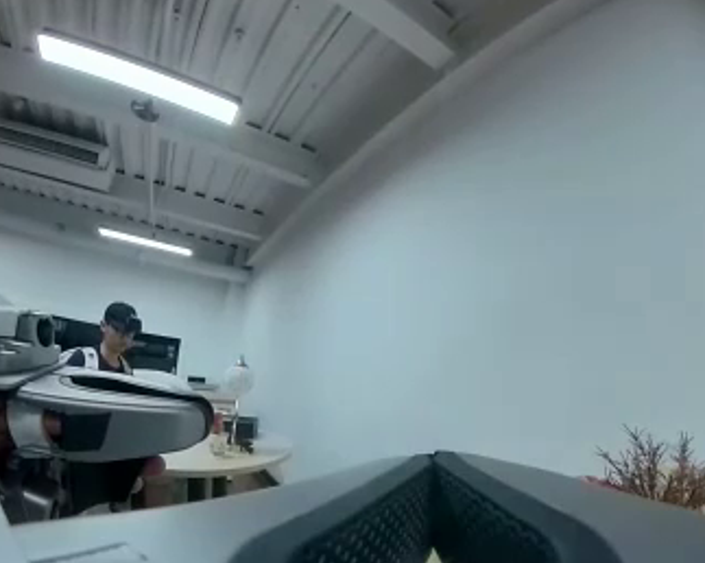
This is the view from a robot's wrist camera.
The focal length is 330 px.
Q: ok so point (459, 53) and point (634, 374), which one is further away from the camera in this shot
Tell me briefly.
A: I'd go with point (459, 53).
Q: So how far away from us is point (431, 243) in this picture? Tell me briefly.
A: It's roughly 1.48 m from the lens.
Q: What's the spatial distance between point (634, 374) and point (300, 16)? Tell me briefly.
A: Just about 2.33 m.
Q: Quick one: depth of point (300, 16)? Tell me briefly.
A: That's 1.68 m.
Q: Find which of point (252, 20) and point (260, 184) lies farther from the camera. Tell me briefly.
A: Farther: point (260, 184)
